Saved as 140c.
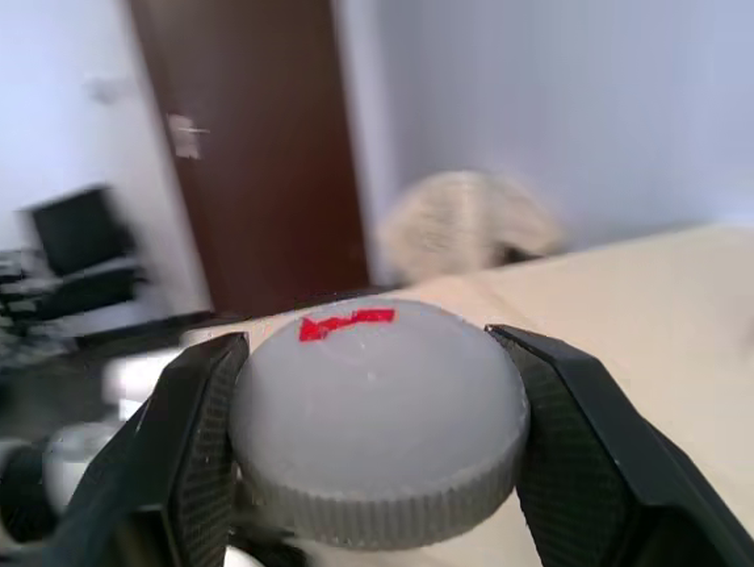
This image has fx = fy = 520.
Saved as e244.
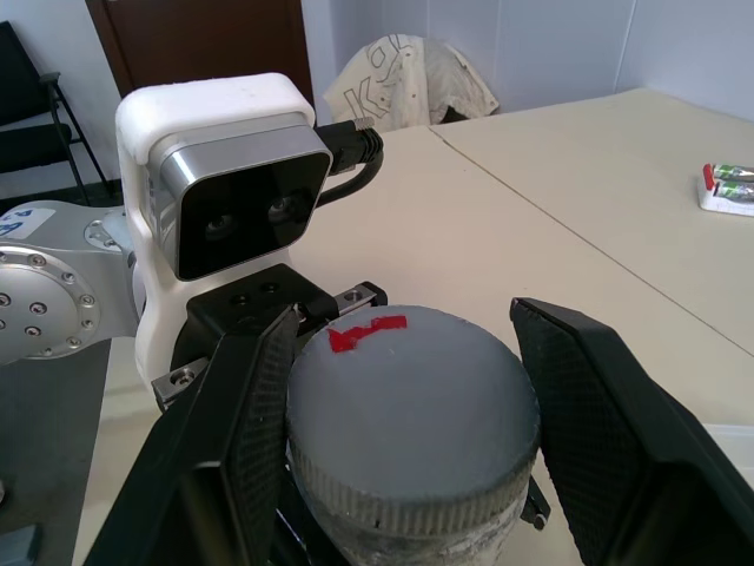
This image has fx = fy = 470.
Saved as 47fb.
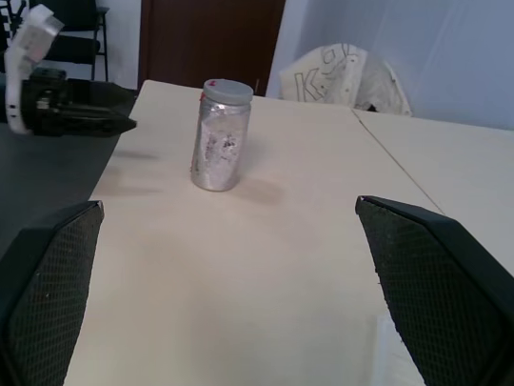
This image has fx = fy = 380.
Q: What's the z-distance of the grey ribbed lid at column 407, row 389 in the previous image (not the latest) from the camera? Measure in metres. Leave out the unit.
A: 0.085
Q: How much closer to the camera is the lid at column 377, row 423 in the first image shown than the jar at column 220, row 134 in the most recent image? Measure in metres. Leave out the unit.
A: 0.306
